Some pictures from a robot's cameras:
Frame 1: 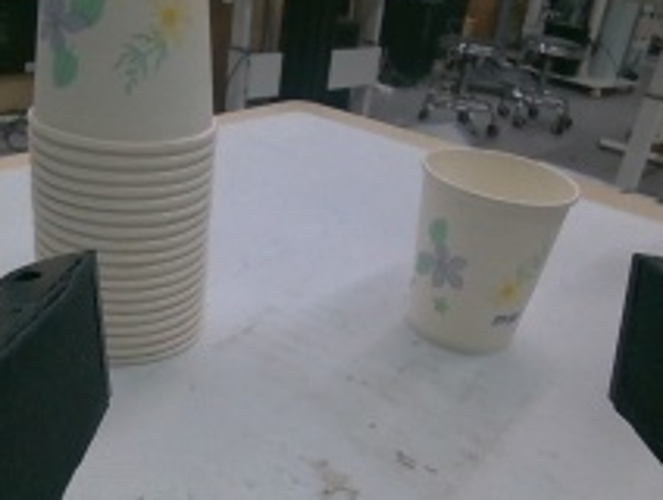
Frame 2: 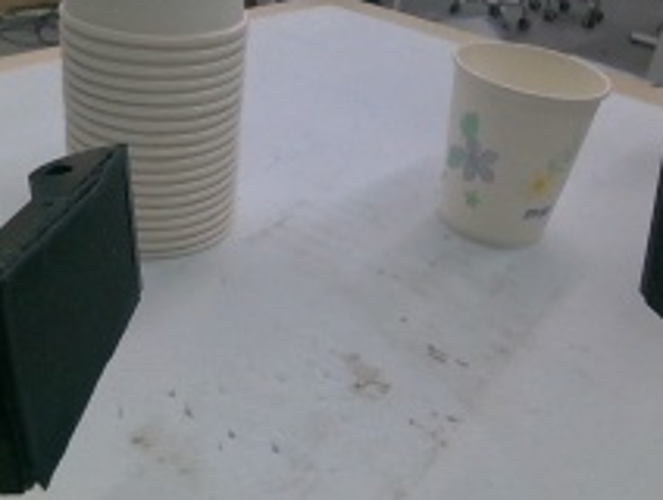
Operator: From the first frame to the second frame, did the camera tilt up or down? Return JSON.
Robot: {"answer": "down"}
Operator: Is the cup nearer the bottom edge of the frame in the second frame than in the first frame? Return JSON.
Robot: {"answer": "no"}
